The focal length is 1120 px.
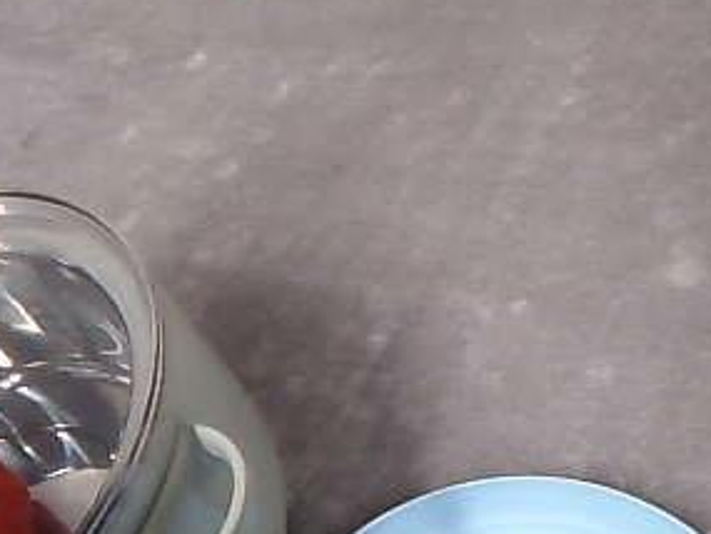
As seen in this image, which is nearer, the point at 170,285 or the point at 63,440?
the point at 63,440

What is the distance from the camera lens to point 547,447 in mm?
465

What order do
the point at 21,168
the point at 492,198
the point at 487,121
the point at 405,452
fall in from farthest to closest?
the point at 21,168
the point at 487,121
the point at 492,198
the point at 405,452

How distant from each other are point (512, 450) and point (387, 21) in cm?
32.5

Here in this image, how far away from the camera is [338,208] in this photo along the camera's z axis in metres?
0.603

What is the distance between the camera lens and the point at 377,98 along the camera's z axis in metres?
0.654

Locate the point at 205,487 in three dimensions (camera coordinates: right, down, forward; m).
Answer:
(-0.050, 0.074, 0.374)

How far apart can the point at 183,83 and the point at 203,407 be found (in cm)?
37.7

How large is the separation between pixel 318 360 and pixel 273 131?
0.181 meters

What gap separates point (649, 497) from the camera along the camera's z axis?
434 mm

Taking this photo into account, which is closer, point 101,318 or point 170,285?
point 101,318

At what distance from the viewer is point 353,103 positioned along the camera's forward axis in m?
0.657

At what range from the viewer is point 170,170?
671 millimetres

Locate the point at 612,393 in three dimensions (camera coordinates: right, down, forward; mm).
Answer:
(109, 53, 471)

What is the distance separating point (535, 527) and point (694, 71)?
273mm

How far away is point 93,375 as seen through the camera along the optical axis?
0.487 metres

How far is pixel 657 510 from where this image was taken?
0.402 metres

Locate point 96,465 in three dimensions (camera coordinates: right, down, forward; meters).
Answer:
(-0.120, 0.092, 0.517)

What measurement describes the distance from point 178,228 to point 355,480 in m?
0.213

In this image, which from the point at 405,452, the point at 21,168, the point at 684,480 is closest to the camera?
the point at 684,480

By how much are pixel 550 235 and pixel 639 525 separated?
174 millimetres

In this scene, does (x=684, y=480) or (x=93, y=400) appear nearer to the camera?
(x=684, y=480)

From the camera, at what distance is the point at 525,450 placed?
18.41 inches
